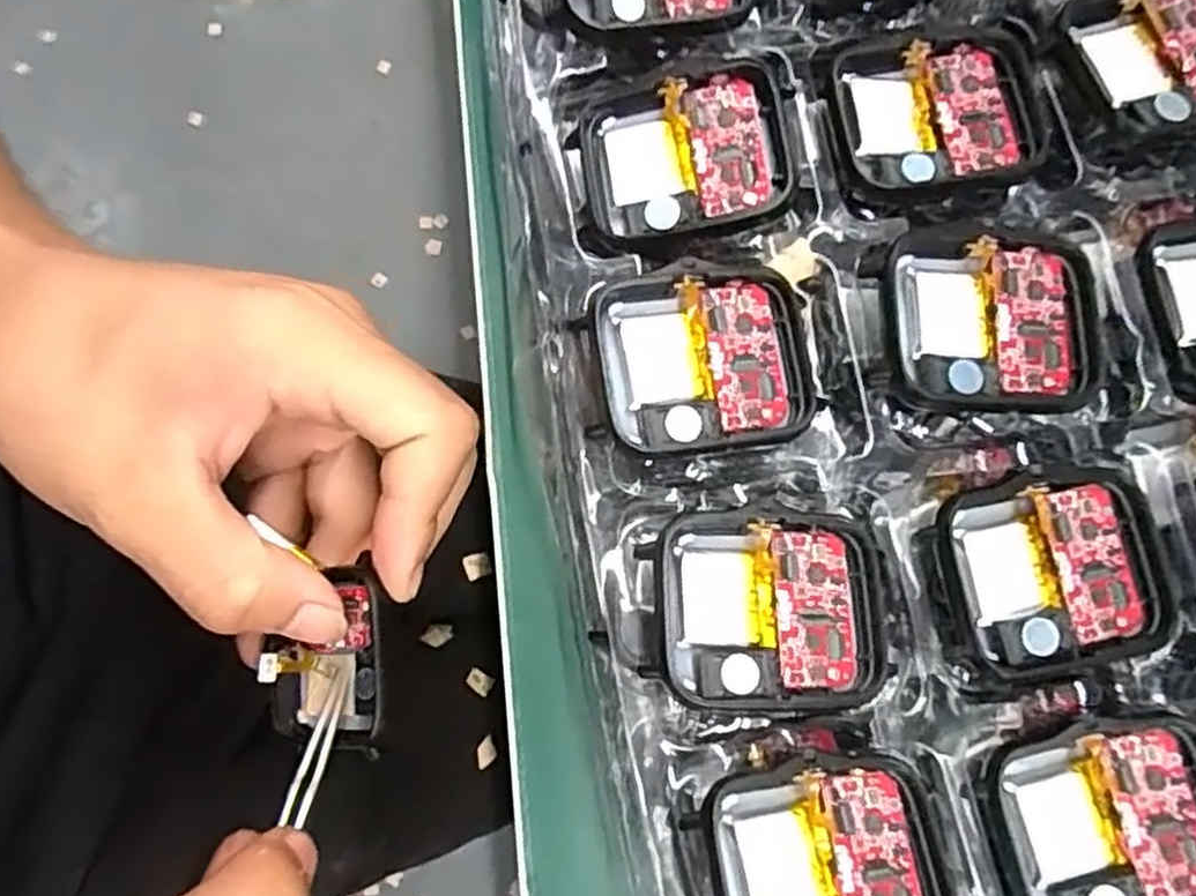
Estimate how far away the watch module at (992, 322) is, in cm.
16.9
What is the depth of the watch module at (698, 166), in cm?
17.9
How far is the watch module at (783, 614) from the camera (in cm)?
15.9
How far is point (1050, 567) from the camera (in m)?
0.162
